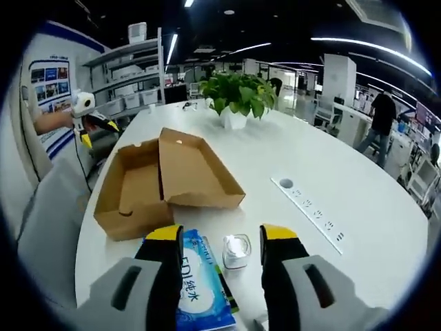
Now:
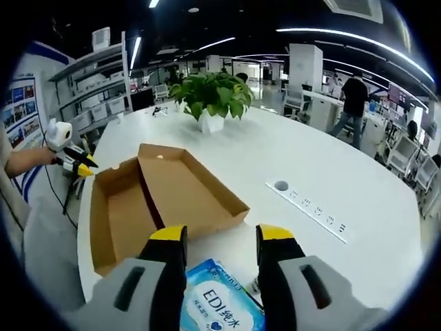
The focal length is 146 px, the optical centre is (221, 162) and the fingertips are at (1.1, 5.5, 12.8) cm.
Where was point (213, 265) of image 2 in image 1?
[195, 236]
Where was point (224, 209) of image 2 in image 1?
[222, 190]
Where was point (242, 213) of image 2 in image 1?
[236, 196]
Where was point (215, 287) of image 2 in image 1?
[189, 256]
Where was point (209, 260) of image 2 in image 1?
[194, 230]
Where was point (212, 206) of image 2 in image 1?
[214, 187]
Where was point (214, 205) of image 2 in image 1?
[216, 187]
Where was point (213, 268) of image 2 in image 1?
[194, 238]
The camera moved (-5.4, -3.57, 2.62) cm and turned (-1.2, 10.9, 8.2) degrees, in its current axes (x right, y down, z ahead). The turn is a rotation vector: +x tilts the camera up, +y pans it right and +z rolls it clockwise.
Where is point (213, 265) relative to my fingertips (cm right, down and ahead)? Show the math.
Same point in image 1: (195, 236)
Lens distortion: large, but it has little effect on this depth
With the camera's turn undone = (195, 236) rotated by (1.2, -10.9, -8.2) degrees = (177, 241)
Disparity in x = 177 - 213 = -36 px
Pixels from centre = 177 - 221 = -44 px
Depth = (focal length * move right - pixels from centre * move ahead) / disparity = (146 * (-5.4) - (-44) * 2.62) / (-36) = (-788.4 - (-115.28)) / (-36) = -673.12 / (-36) = 18.7 cm
Right of the camera ≈ -1.3 cm
Down from the camera ≈ 16.2 cm
Offset = (right, down, depth) - fingertips = (-1.3, 16.2, 18.7) - (1.1, 5.5, 12.8) = (-2.4, 10.7, 5.9) cm
Between the fingers? no
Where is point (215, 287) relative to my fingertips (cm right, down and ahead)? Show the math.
Same point in image 1: (189, 256)
Lens distortion: large, but it has little effect on this depth
With the camera's turn undone = (189, 256) rotated by (1.2, -10.9, -8.2) degrees = (174, 262)
Disparity in x = 174 - 215 = -41 px
Pixels from centre = 174 - 221 = -47 px
Depth = (focal length * move right - pixels from centre * move ahead) / disparity = (146 * (-5.4) - (-47) * 2.62) / (-41) = (-788.4 - (-123.14)) / (-41) = -665.26 / (-41) = 16.2 cm
Right of the camera ≈ -0.9 cm
Down from the camera ≈ 19.3 cm
Offset = (right, down, depth) - fingertips = (-0.9, 19.3, 16.2) - (1.1, 5.5, 12.8) = (-2.0, 13.8, 3.4) cm
Between the fingers? no
